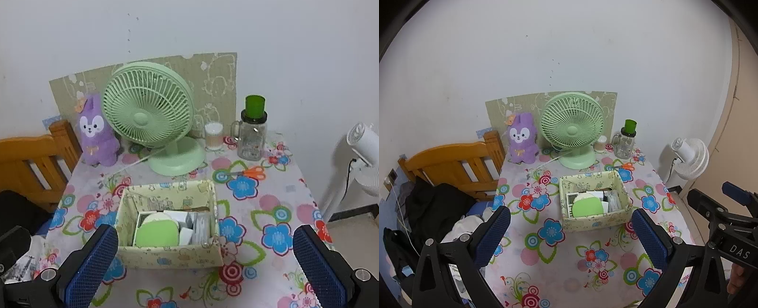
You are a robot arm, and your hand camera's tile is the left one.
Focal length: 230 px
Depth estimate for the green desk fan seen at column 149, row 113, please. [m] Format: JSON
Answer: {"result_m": 0.465}
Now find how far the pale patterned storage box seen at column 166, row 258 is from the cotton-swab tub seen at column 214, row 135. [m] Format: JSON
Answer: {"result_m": 0.400}
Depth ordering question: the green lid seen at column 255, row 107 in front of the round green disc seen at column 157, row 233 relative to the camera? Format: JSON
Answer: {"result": false}
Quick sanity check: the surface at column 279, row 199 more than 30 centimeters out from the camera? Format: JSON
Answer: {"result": true}
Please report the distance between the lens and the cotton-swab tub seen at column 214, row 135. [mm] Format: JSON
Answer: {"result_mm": 671}
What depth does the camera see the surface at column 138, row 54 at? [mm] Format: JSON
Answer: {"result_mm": 596}
